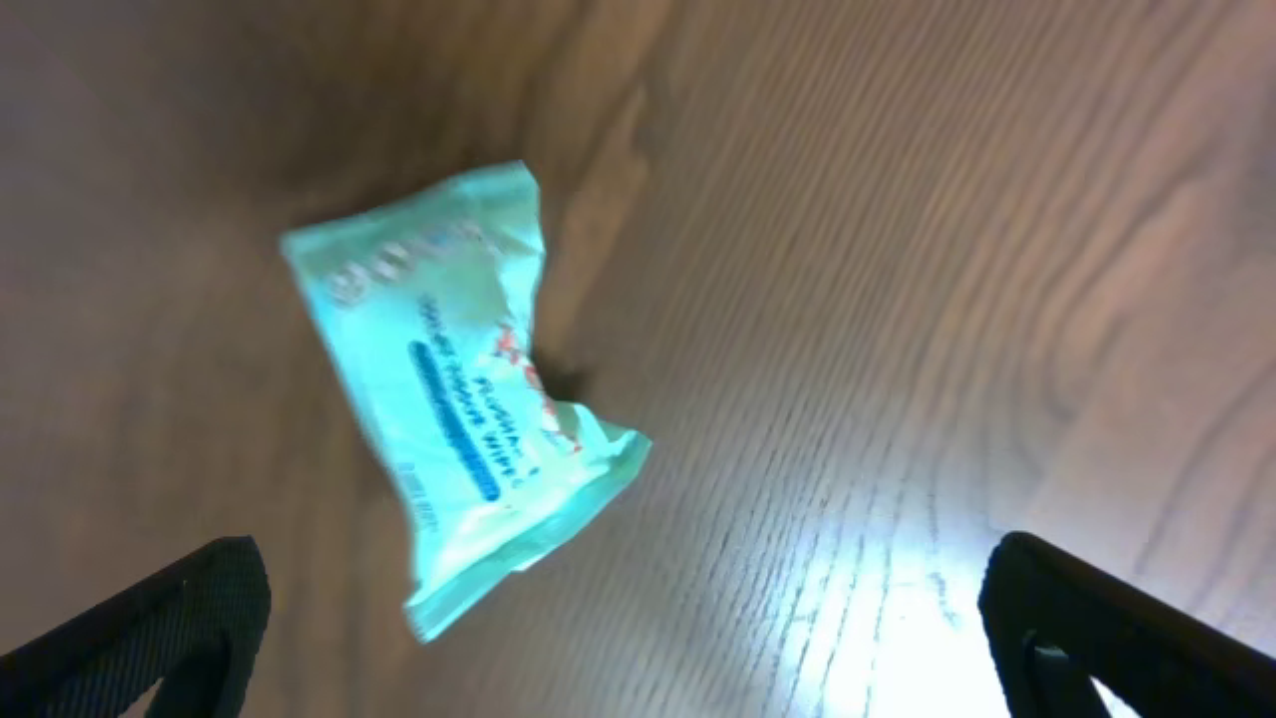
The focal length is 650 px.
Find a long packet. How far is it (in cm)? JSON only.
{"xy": [507, 465], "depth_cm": 18.2}
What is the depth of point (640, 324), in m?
0.228
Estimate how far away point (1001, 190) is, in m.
0.230
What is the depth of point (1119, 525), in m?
0.243
